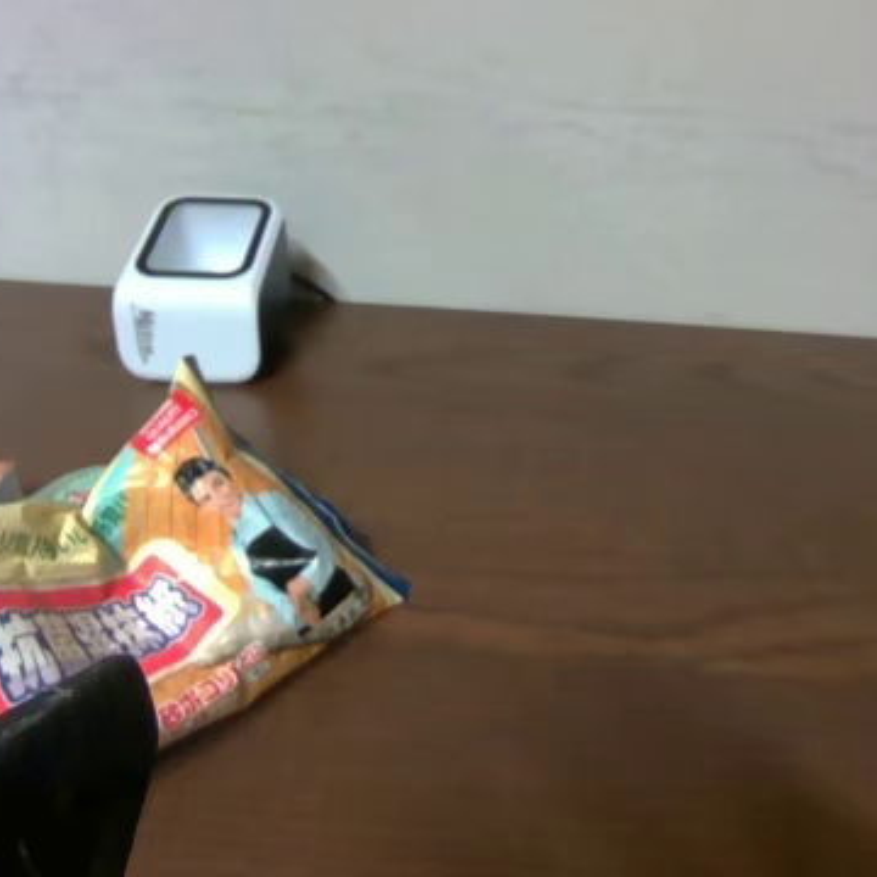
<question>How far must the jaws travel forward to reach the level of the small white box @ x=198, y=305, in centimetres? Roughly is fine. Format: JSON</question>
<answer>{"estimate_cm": 38}</answer>
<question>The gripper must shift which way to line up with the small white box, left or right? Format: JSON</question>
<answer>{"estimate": "left"}</answer>
